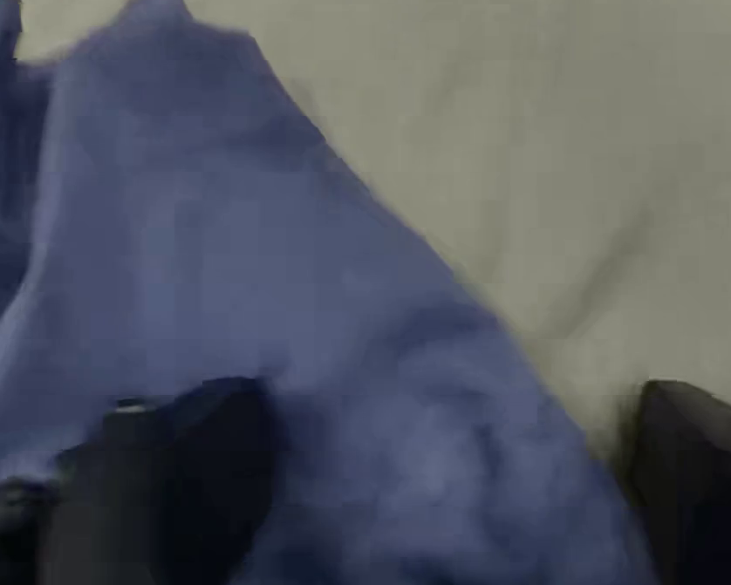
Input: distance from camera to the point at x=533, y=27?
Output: Around 14.7 centimeters.
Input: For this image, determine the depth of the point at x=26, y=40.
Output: The camera is 18.2 centimeters from the point at x=26, y=40.
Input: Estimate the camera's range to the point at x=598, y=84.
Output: The camera is 13.4 centimeters from the point at x=598, y=84.
